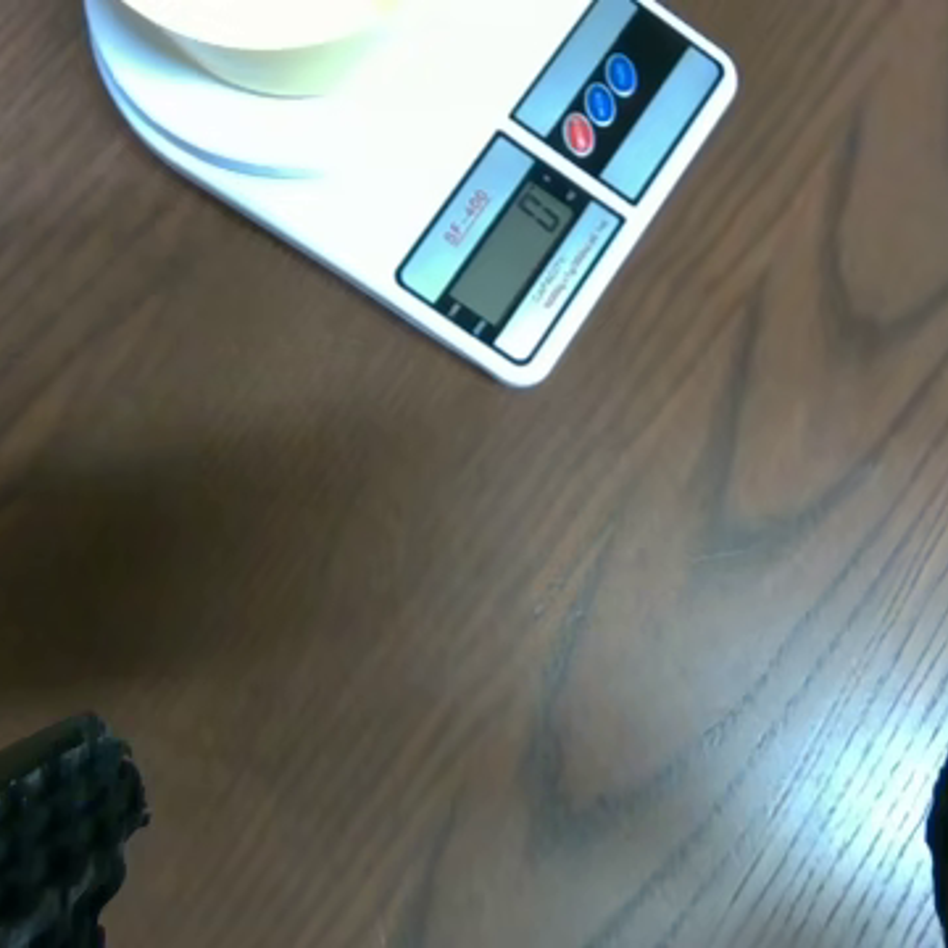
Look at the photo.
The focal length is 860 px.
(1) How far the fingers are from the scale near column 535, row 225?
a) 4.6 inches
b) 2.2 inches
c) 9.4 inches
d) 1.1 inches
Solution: c
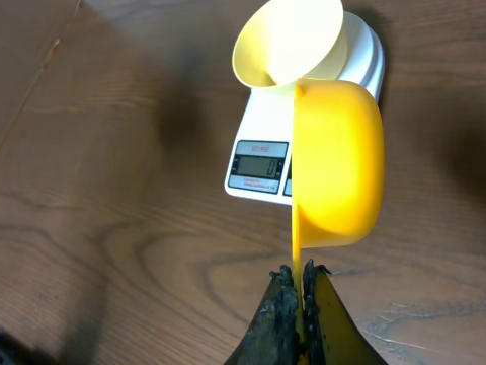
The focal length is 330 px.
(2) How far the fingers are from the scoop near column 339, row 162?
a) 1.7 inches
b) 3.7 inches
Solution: a
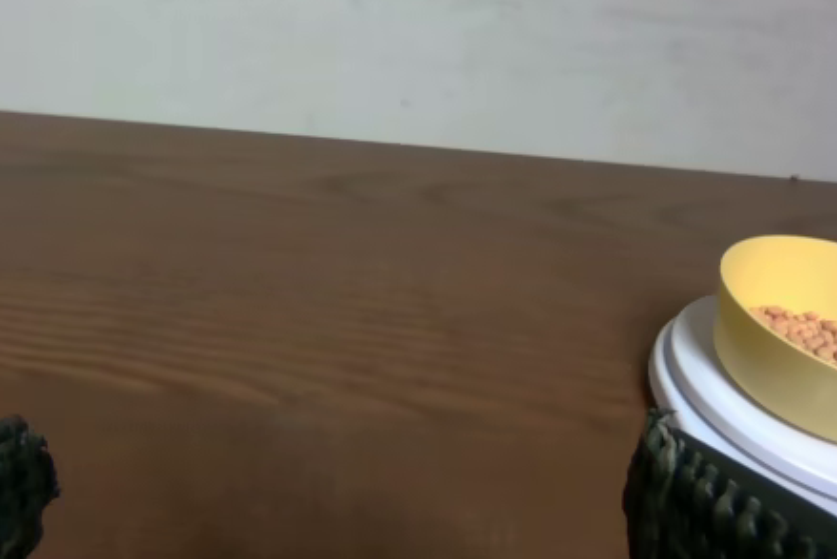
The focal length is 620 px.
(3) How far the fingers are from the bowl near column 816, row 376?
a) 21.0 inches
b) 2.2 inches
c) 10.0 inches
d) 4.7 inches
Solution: c
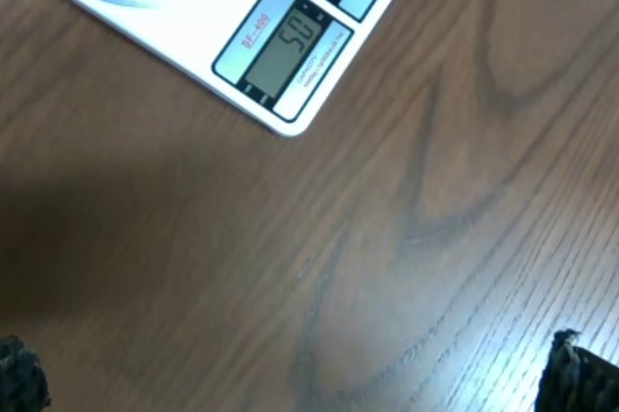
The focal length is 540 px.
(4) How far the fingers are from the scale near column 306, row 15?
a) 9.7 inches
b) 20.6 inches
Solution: a
